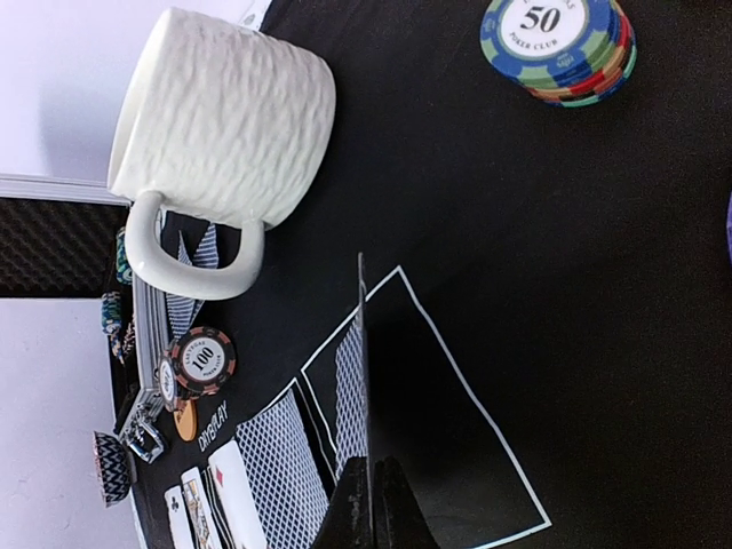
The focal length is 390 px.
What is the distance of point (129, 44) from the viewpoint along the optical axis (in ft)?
0.94

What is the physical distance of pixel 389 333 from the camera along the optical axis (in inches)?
5.20

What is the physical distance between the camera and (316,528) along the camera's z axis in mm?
148

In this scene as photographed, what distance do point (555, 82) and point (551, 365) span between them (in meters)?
0.07

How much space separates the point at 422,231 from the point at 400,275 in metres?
0.02

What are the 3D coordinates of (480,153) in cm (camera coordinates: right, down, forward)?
(3.5, -3.6, 11.3)

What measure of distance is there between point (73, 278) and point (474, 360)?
1.730 ft

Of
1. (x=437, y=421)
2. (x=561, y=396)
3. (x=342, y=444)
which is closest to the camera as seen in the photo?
(x=561, y=396)

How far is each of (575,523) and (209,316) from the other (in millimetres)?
236

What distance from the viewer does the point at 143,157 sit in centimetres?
12.5

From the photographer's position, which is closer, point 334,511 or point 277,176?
point 334,511

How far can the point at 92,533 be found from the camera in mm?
470

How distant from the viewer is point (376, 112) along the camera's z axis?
0.15 meters

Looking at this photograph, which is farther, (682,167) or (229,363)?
(229,363)

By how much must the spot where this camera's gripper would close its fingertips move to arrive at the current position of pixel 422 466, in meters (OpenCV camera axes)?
(0.017, 0.011, 0.023)

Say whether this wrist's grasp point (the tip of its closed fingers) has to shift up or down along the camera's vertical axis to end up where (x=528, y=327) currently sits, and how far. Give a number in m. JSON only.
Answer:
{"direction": "up", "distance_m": 0.038}

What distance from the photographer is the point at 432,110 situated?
12.8 cm

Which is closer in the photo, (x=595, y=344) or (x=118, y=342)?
(x=595, y=344)

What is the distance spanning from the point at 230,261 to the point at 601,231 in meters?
0.20

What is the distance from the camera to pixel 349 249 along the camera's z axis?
0.15 m

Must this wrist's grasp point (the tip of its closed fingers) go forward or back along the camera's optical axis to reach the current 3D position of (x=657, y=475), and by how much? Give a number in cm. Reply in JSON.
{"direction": "back", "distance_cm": 2.7}

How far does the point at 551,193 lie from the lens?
9.6cm

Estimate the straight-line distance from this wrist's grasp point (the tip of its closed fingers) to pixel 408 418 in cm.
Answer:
3.2

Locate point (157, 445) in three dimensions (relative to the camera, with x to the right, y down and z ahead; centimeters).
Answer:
(-20.8, 17.1, 32.0)

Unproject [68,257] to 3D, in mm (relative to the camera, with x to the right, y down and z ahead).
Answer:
(-375, -18, 388)

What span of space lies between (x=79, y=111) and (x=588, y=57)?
1.615ft

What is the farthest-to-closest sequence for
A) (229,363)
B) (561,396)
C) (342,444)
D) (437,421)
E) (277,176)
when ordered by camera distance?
(229,363), (277,176), (342,444), (437,421), (561,396)
